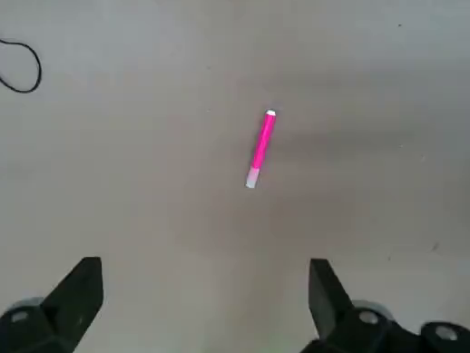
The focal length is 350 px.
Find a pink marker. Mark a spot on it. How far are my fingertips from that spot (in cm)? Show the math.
Where the fingertips would meet: at (208, 263), depth: about 15.6 cm
Pink marker: at (270, 116), depth: about 56.1 cm
Forward = object depth - fingertip depth = 56.1 - 15.6 = 40.5 cm
Right of the fingertips: about 7.8 cm
Down from the fingertips: about -10.3 cm
Total distance = sqrt(forward^2 + right^2 + down^2) = sqrt(40.5^2 + 7.8^2 + (-10.3)^2) = 42.5 cm
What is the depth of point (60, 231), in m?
0.62
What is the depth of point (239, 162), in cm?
58.7
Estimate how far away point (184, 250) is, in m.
0.63
